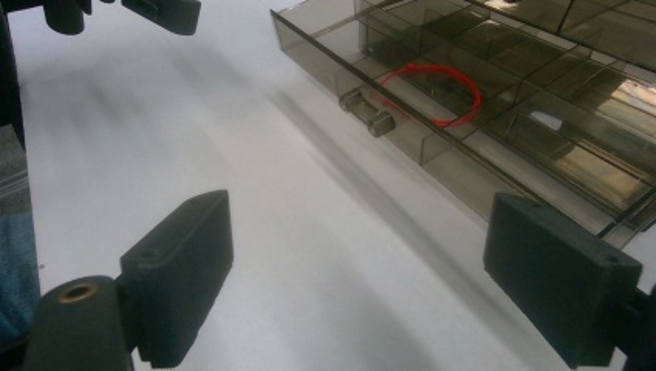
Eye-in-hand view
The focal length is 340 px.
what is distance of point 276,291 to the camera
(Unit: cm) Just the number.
16.1
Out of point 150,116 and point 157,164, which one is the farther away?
point 150,116
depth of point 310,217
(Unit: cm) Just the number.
18.8
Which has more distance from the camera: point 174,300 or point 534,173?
point 534,173
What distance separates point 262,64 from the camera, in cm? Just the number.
29.7
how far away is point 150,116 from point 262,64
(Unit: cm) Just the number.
10.3
